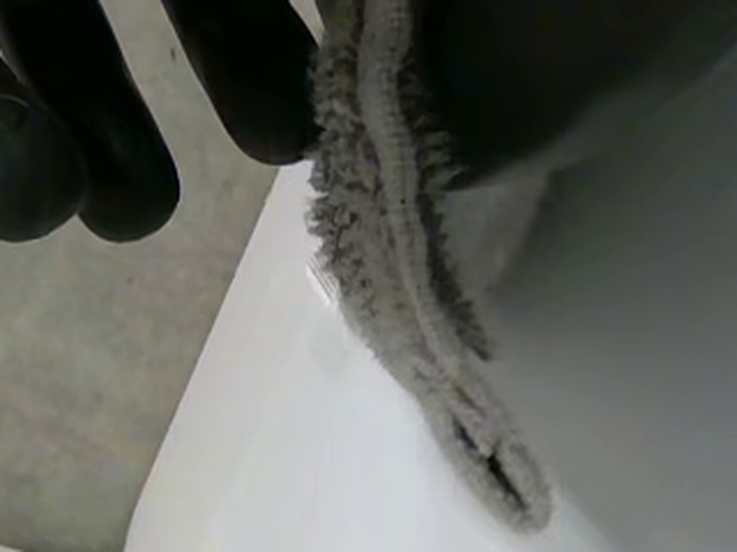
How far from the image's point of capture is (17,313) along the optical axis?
591 millimetres

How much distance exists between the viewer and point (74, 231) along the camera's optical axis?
1.954ft

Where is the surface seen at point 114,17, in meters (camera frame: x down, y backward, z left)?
(-0.172, -0.580, 0.169)

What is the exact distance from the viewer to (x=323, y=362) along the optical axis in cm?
45.0

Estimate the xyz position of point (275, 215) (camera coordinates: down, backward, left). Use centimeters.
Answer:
(-4.1, -60.6, 6.4)

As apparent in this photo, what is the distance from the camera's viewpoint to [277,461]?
46.1cm

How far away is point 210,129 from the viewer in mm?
618

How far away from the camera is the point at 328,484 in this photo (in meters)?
0.41

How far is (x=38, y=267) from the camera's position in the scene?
0.59 meters

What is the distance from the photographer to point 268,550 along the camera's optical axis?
1.441 feet

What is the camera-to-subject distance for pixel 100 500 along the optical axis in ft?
2.08

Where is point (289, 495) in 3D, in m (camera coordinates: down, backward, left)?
(0.106, -0.437, 0.039)
